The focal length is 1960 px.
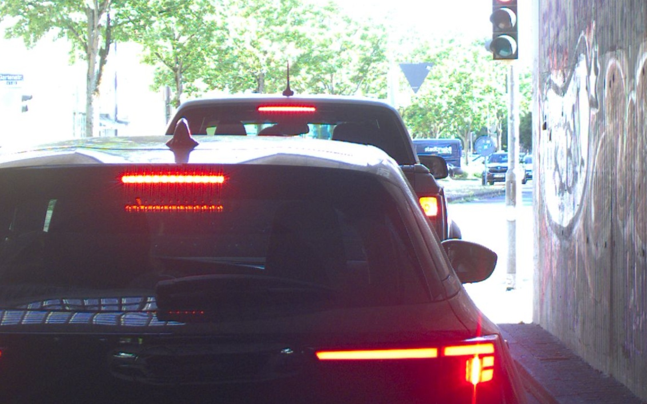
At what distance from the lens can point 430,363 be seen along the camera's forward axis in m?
4.42

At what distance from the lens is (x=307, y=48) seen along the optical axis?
7805cm

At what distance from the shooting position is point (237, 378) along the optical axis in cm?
430

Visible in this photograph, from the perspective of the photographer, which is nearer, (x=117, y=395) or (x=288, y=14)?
(x=117, y=395)

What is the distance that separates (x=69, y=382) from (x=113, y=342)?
131 mm

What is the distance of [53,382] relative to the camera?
14.2 ft

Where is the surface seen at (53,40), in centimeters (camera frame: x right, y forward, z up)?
(-855, 6196, 507)

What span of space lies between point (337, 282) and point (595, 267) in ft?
29.2

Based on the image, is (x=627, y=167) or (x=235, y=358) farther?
(x=627, y=167)

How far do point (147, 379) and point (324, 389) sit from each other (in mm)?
389

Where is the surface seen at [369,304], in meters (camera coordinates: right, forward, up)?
(0.11, 4.50, -0.23)

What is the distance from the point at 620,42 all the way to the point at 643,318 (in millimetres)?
1844

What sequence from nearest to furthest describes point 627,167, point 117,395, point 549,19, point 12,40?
1. point 117,395
2. point 627,167
3. point 549,19
4. point 12,40

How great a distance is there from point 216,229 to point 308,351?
62cm

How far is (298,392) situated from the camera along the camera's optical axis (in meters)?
4.31

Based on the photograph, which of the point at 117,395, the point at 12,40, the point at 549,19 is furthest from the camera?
the point at 12,40

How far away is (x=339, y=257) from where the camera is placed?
4553mm

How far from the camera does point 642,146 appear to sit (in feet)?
37.4

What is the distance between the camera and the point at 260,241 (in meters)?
4.81

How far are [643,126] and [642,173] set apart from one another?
0.91 ft

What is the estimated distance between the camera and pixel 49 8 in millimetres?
59192

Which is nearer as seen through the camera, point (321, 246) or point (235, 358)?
point (235, 358)

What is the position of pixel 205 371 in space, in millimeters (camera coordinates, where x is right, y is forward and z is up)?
(-262, 4347, -374)
